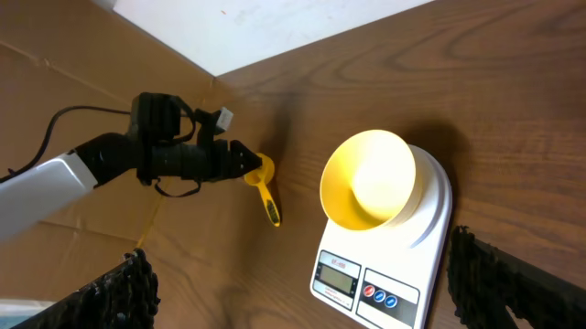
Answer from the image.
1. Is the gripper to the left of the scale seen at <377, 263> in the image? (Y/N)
Y
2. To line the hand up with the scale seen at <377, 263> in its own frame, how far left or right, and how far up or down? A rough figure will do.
right: 4 inches and down: 7 inches
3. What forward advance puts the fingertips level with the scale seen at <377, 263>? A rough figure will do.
approx. 8 inches
